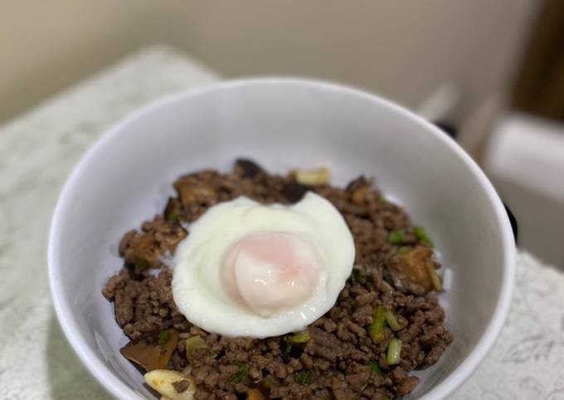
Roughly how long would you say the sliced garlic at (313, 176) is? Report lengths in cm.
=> Roughly 1.9 cm.
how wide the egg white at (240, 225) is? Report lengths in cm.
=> About 8.5 cm across.
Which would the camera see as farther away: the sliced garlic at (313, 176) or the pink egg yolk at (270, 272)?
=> The sliced garlic, it's more distant.
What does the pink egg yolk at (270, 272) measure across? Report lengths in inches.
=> 1.7 in
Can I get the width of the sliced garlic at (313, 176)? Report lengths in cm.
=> 0.8 cm or so.
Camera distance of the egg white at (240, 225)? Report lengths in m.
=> Roughly 0.396 m.
